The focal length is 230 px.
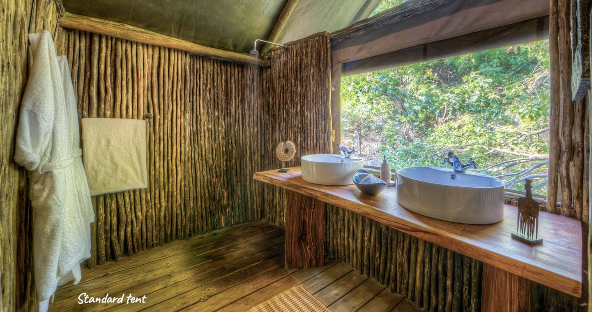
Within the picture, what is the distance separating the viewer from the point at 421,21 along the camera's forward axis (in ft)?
6.06

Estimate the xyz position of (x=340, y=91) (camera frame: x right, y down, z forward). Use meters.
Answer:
(0.48, -0.69, 2.49)

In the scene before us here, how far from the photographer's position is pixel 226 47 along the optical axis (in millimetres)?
2994

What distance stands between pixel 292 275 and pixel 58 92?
2230 millimetres

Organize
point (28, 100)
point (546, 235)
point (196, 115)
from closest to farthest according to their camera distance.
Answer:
point (546, 235), point (28, 100), point (196, 115)

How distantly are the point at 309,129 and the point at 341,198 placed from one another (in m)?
1.25

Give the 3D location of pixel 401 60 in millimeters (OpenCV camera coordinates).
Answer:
(923, -835, 2031)

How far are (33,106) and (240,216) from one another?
2.45m

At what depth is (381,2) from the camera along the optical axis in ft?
8.76

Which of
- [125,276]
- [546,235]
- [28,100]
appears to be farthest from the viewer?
[125,276]

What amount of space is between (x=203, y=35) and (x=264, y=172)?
177 centimetres

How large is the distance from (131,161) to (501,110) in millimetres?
3558

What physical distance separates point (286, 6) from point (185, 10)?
1096 mm

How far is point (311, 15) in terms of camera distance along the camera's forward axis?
280cm

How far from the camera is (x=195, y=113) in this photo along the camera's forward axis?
113 inches

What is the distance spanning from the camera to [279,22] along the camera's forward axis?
9.34 feet

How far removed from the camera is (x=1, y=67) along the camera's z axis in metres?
1.05

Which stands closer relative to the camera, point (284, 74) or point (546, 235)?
point (546, 235)

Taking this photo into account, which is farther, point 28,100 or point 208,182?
point 208,182

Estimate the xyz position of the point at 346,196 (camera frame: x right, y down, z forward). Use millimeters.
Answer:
(347, 281, 1596)

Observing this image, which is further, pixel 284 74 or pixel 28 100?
pixel 284 74

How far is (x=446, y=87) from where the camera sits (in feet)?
7.48

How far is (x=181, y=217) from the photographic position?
2855 millimetres
